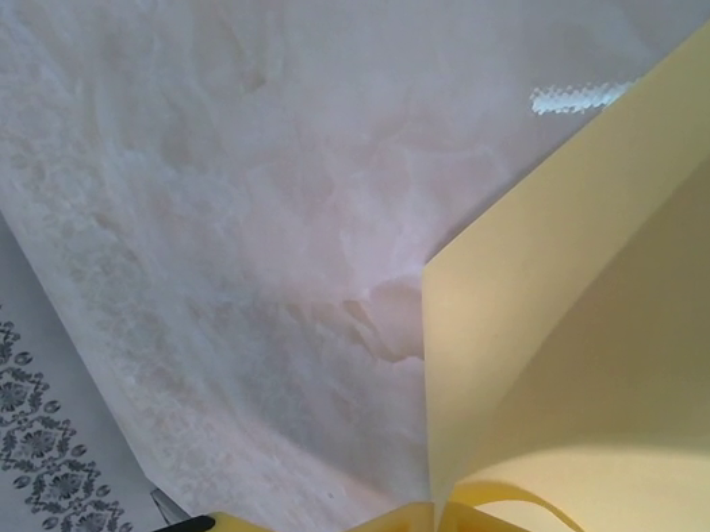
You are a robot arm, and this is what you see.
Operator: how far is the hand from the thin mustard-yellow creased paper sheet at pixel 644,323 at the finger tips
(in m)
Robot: 0.052 meters
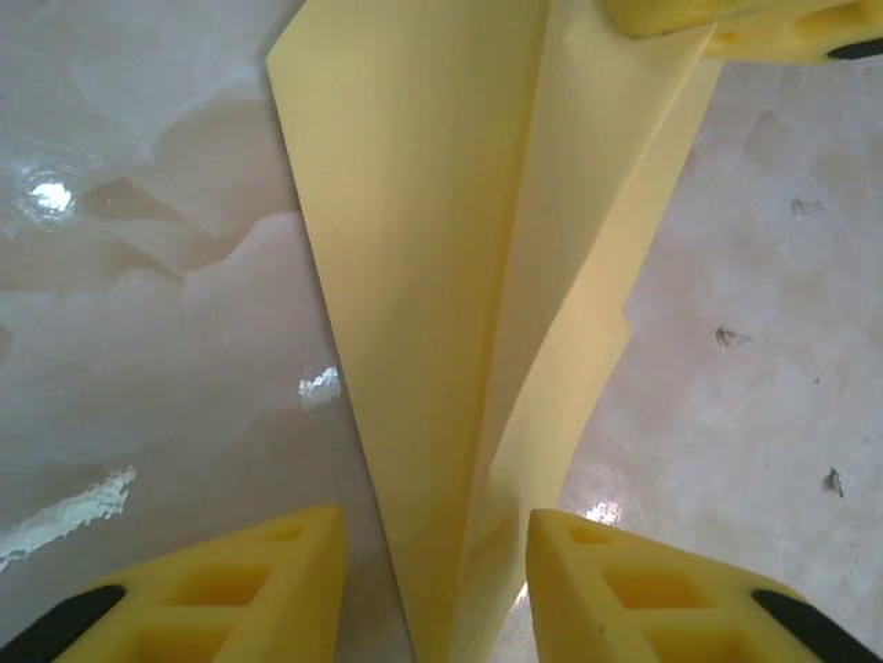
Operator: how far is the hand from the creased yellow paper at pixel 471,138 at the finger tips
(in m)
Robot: 0.077 meters
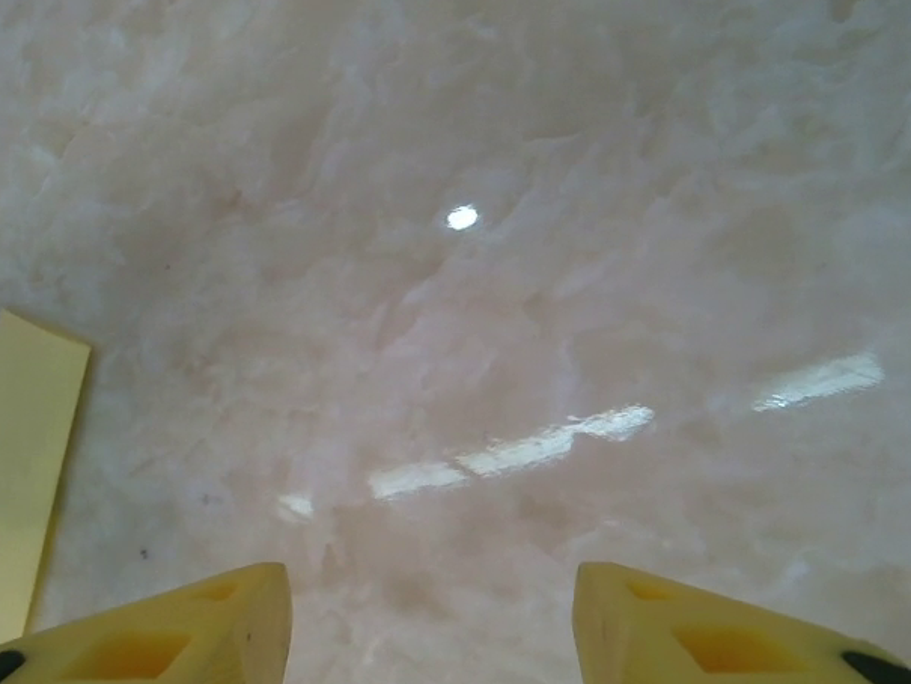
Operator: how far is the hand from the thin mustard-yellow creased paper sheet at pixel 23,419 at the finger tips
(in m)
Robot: 0.361 meters
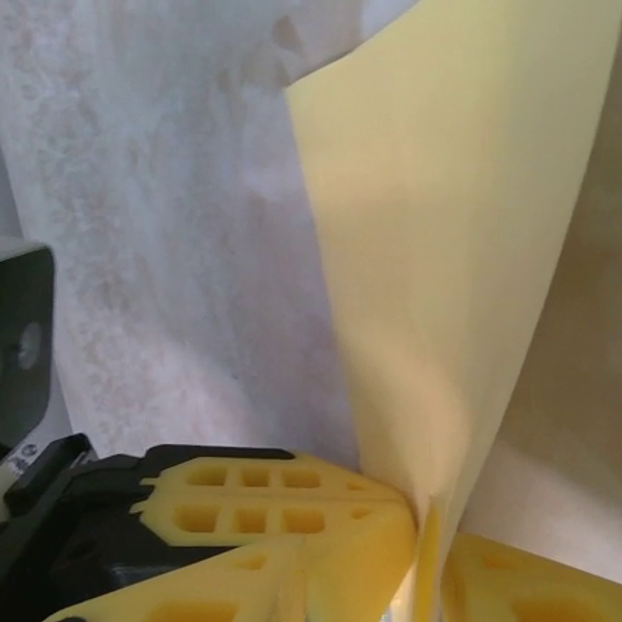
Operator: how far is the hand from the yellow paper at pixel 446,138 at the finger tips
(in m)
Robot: 0.076 meters
